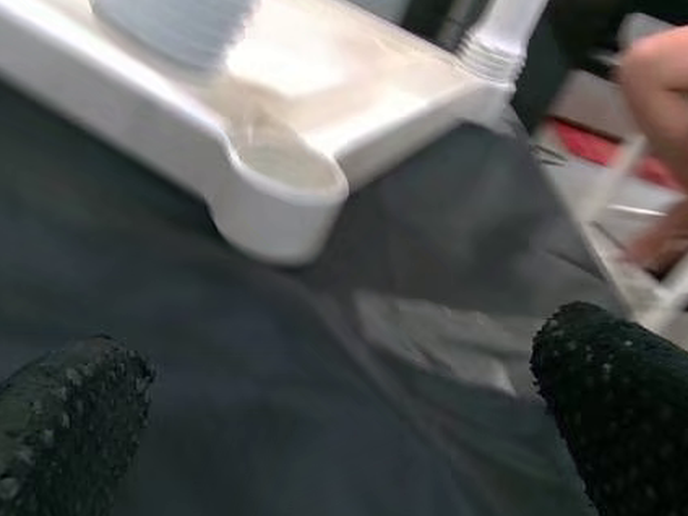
depth from camera for the point at x=450, y=473
a: 1794 mm
b: 443 mm
c: 892 mm
d: 220 mm
Answer: d
Which of these is closer to the viewer: the point at x=448, y=326 or the point at x=193, y=339?
a: the point at x=193, y=339
b: the point at x=448, y=326
Answer: a
Tell me how far it is between the point at x=409, y=62 and the point at x=481, y=62.
a: 61 mm
b: 31 mm
Answer: a
Give me the range from the camera to the point at x=409, y=62.
a: 558 mm
b: 123 mm
c: 1186 mm
d: 262 mm
Answer: a
Distance of the point at x=336, y=130 from the lens?
a: 514 mm
b: 233 mm
c: 346 mm
d: 762 mm
Answer: c
Can you estimate how far the point at x=339, y=408 is from the point at x=336, y=130?
a: 275 mm
b: 167 mm
c: 452 mm
Answer: b
